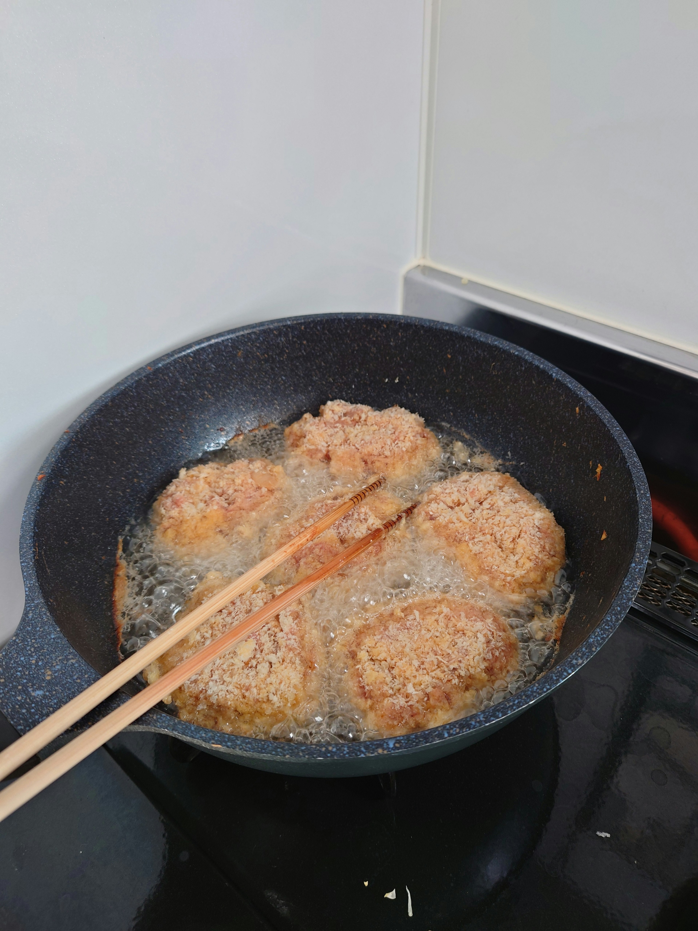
- nearer item, the pan edge lip at (415,736) vs the golden fried croquette at (425,662): The pan edge lip
- grip width for the golden fried croquette at (425,662): 83mm
- longest extent of the pan edge lip at (415,736): 243mm
- 3D distance between the pan edge lip at (415,736) and the golden fried croquette at (425,662): 80mm
